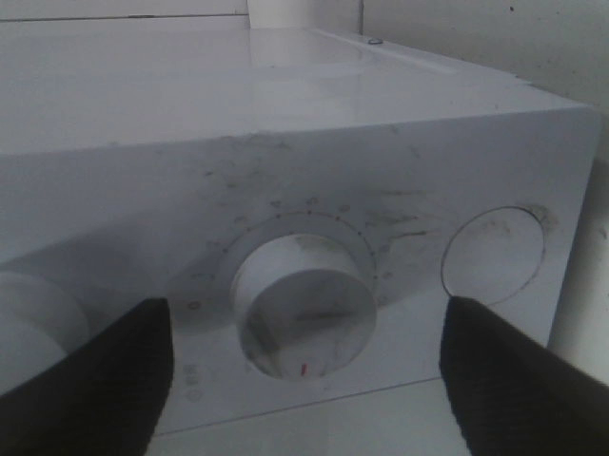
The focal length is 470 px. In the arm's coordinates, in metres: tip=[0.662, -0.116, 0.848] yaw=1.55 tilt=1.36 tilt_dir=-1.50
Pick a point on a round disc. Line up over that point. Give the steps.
Round disc: pixel (494, 248)
Where the gripper would land: (305, 333)
Error right in the image ≈ -0.017 m (measured in the arm's xy plane; from this camera angle, the point appears right of the landing spot)
Error up in the image ≈ 0.008 m
Image right, in the arm's axes = (cos(yaw), sin(yaw)) = (cos(1.55), sin(1.55)) = (0.021, 1.000)
Image up, in the arm's axes = (-sin(yaw), cos(yaw)) = (-1.000, 0.021)
Move = error right * image right + error up * image up = -0.017 * (0.021, 1.000) + 0.008 * (-1.000, 0.021) = (-0.008, -0.017) m
New position = tip + move = (0.662, -0.116) + (-0.008, -0.017) = (0.654, -0.133) m
Distance to move = sqrt((-0.008)^2 + (-0.017)^2) = 0.019 m
Already lined up (within 0.02 m)? 0.019 < 0.02, so yes
